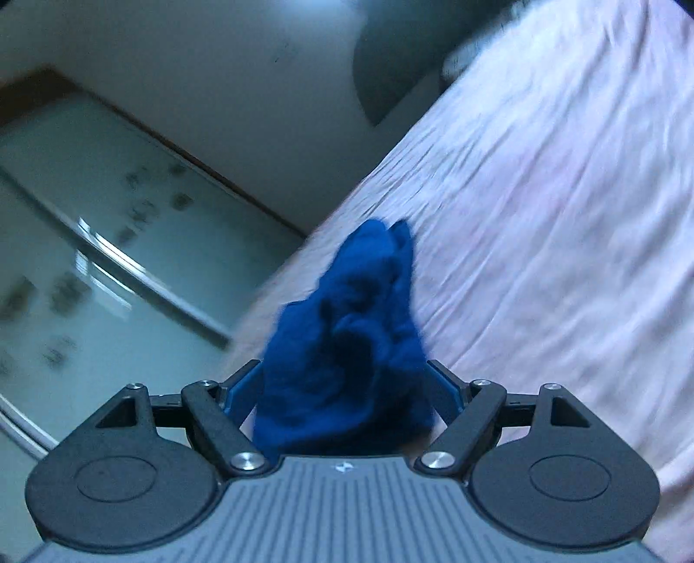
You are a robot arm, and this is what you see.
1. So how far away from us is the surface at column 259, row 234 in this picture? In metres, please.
1.598m
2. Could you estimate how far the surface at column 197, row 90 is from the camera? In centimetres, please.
124.5cm
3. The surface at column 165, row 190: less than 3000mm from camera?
yes
